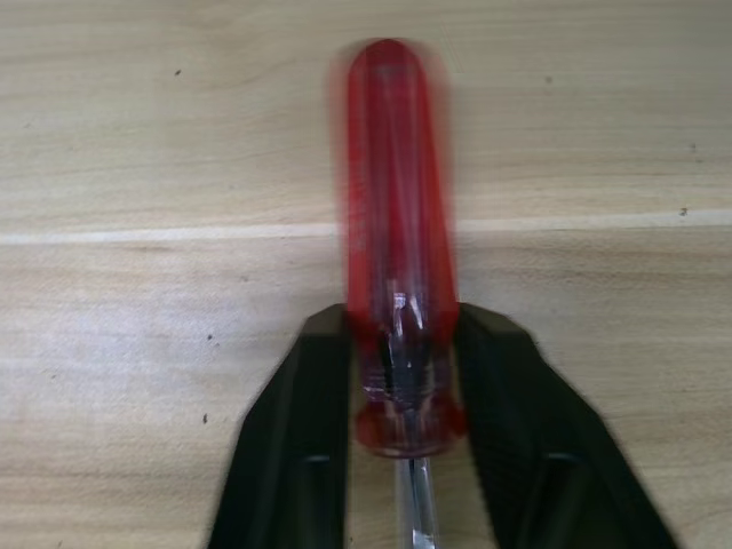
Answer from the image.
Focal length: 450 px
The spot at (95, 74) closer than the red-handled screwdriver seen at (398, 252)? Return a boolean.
false
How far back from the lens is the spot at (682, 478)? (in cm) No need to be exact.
roughly 10 centimeters
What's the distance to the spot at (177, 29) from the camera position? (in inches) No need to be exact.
roughly 5 inches
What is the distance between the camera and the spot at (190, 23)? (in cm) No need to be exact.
roughly 12 centimeters
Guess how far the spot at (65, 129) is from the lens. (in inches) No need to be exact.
roughly 5 inches
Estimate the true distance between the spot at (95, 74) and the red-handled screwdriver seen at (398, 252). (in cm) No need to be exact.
roughly 10 centimeters
